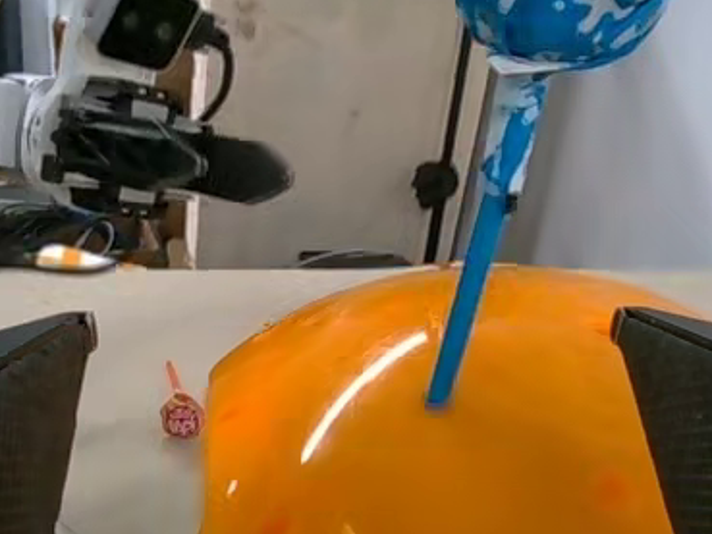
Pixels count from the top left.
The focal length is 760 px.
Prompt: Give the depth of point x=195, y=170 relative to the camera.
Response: 0.34 meters

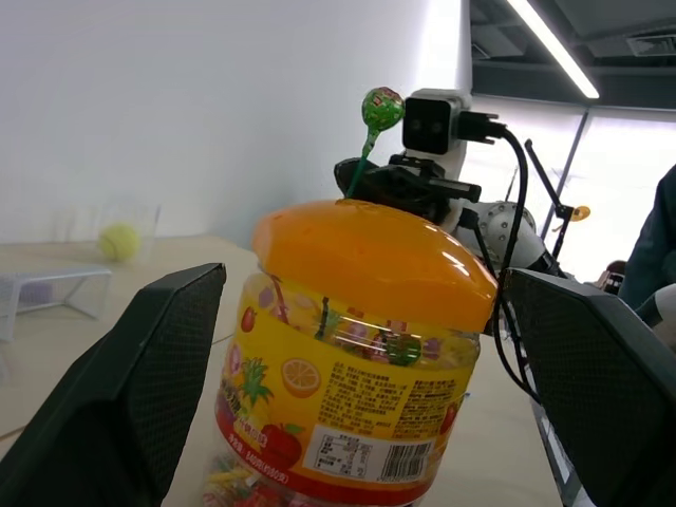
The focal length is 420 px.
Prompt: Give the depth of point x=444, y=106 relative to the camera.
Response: 0.30 meters

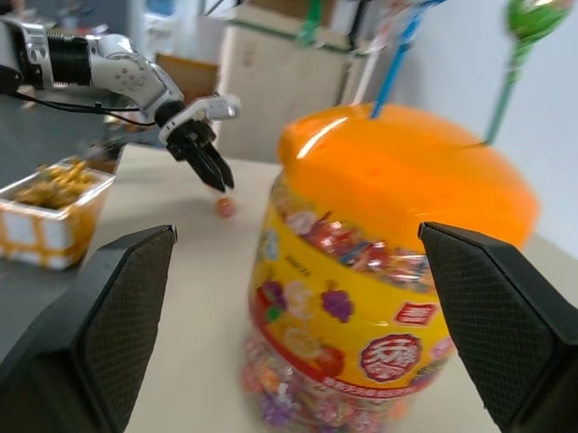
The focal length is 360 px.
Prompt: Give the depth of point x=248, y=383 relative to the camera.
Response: 0.27 meters

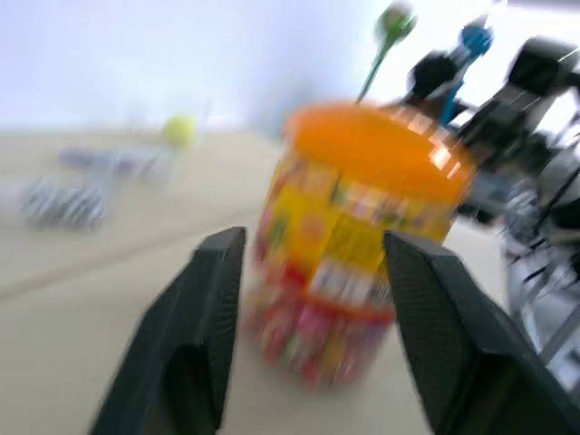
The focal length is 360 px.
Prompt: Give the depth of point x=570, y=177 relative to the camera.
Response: 0.37 meters

